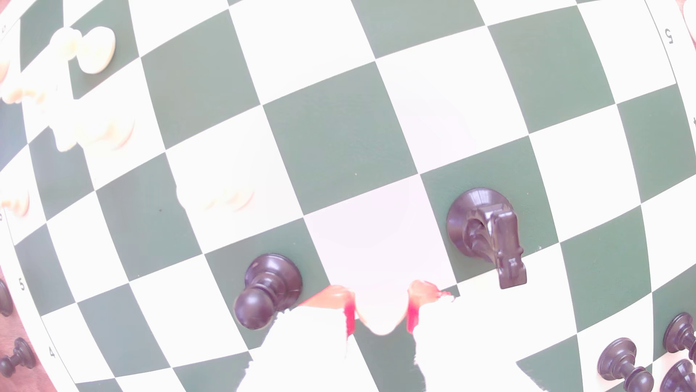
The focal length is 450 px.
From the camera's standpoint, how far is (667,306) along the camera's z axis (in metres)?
0.139

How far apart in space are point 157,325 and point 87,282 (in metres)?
0.038

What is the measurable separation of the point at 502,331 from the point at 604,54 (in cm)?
10.4

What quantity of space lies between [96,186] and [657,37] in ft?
0.735

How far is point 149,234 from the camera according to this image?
0.467 feet

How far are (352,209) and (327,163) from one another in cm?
1.6

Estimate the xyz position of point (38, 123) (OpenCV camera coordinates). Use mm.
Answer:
(-143, -36, 138)

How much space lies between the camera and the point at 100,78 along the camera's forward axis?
134mm

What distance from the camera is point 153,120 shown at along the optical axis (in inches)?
5.36

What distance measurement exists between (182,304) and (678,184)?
0.635 ft

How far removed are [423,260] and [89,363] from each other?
6.15 inches

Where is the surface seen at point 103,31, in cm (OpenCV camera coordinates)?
(-9.9, -6.6, 12.8)

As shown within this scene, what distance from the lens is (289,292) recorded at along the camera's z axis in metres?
0.137

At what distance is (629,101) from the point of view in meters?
0.128

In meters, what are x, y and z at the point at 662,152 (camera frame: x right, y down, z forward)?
(0.111, -0.020, 0.130)

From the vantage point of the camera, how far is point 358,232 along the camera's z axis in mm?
139

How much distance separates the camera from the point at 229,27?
13.1 cm

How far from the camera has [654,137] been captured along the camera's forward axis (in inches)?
5.10
